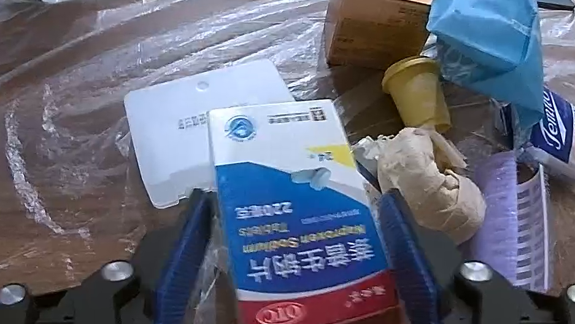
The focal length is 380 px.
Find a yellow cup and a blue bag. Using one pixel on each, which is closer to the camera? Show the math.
Yellow cup: at (413, 93), depth: about 19.7 cm
Blue bag: at (486, 33), depth: about 15.9 cm
Comparison: 15.9 < 19.7
Closer to the camera: blue bag
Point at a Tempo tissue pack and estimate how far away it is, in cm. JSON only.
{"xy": [561, 133], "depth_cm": 19.7}
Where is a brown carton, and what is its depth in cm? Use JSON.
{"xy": [378, 9], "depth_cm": 20.3}
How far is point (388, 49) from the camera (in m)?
0.22
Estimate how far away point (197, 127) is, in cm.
16.5
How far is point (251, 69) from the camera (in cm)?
19.0
